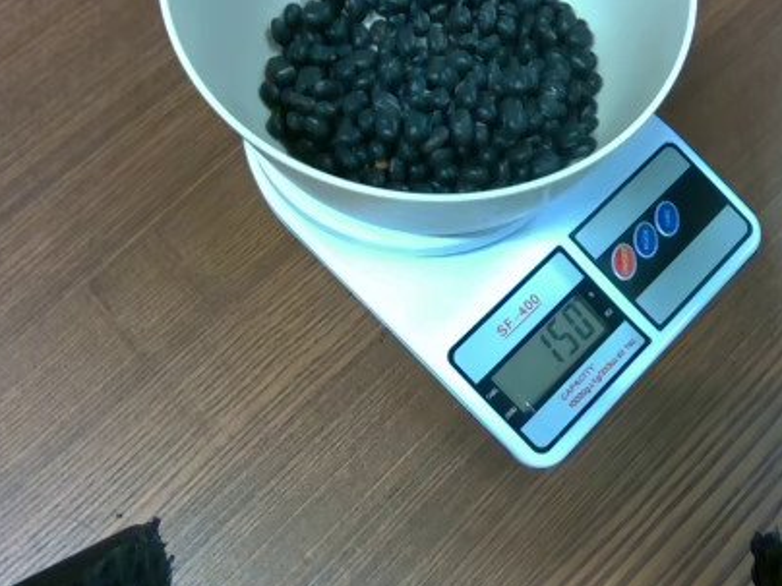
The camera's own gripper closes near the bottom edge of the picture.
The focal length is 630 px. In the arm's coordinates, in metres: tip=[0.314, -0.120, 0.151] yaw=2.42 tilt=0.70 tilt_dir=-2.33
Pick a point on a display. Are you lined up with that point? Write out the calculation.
Display: at (571, 333)
Where the gripper would land if lowered straight down: (456, 524)
Gap right in the image ≈ 0.046 m
Gap up in the image ≈ 0.076 m
Image right, in the arm's axes = (cos(yaw), sin(yaw)) = (cos(2.42), sin(2.42)) = (-0.751, 0.661)
Image up, in the arm's axes = (-sin(yaw), cos(yaw)) = (-0.661, -0.751)
Move = gap right × image right + gap up × image up = 0.046 × (-0.751, 0.661) + 0.076 × (-0.661, -0.751) = (-0.085, -0.027) m
Target = tip + move = (0.314, -0.120) + (-0.085, -0.027) = (0.229, -0.147) m
Length of the move = √((-0.085)² + (-0.027)²) = 0.089 m
Lined up (within 0.02 m)? 0.089 ≥ 0.02, so no
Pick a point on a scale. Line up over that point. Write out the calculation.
Scale: at (537, 308)
Where the gripper would land if lowered straight down: (456, 524)
Gap right in the image ≈ 0.031 m
Gap up in the image ≈ 0.086 m
Image right, in the arm's axes = (cos(yaw), sin(yaw)) = (cos(2.42), sin(2.42)) = (-0.751, 0.661)
Image up, in the arm's axes = (-sin(yaw), cos(yaw)) = (-0.661, -0.751)
Move = gap right × image right + gap up × image up = 0.031 × (-0.751, 0.661) + 0.086 × (-0.661, -0.751) = (-0.080, -0.044) m
Target = tip + move = (0.314, -0.120) + (-0.080, -0.044) = (0.234, -0.164) m
Length of the move = √((-0.080)² + (-0.044)²) = 0.091 m
Lined up before the move (within 0.02 m)? 0.091 ≥ 0.02, so no
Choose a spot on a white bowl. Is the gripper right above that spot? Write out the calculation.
White bowl: at (639, 22)
Where the gripper would land if lowered straight down: (456, 524)
Gap right in the image ≈ 0.062 m
Gap up in the image ≈ 0.178 m
Image right, in the arm's axes = (cos(yaw), sin(yaw)) = (cos(2.42), sin(2.42)) = (-0.751, 0.661)
Image up, in the arm's axes = (-sin(yaw), cos(yaw)) = (-0.661, -0.751)
Move = gap right × image right + gap up × image up = 0.062 × (-0.751, 0.661) + 0.178 × (-0.661, -0.751) = (-0.164, -0.093) m
Target = tip + move = (0.314, -0.120) + (-0.164, -0.093) = (0.150, -0.213) m
Length of the move = √((-0.164)² + (-0.093)²) = 0.189 m
Lined up (within 0.02 m)? 0.189 ≥ 0.02, so no
